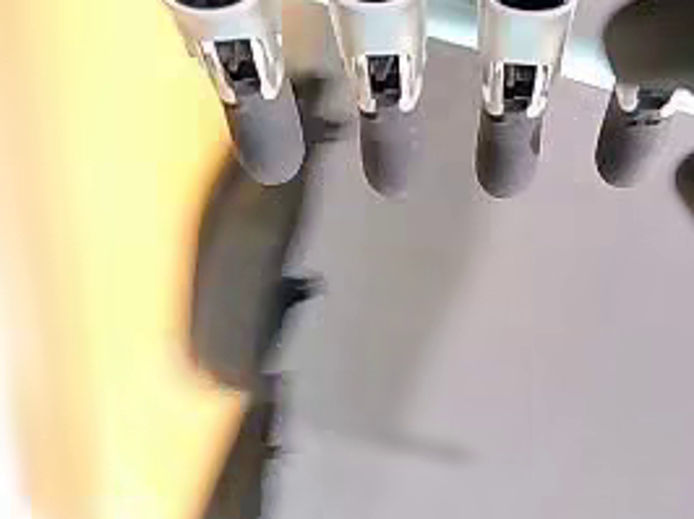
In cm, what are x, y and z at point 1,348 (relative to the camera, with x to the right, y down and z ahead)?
(-12.9, 3.5, 32.1)

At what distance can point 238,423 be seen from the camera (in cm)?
70.1

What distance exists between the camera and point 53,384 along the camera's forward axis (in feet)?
1.084

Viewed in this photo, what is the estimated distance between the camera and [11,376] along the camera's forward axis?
33.1cm

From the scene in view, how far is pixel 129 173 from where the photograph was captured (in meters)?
0.282

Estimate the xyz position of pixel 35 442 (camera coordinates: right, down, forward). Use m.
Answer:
(-0.131, 0.080, 0.357)

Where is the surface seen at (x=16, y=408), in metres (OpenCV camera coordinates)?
(-0.133, 0.062, 0.344)

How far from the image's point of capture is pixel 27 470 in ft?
1.222

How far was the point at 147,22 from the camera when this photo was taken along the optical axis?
0.823ft

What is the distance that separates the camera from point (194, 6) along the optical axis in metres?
0.131

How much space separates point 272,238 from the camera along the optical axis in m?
0.397

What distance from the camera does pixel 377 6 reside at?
0.443 ft
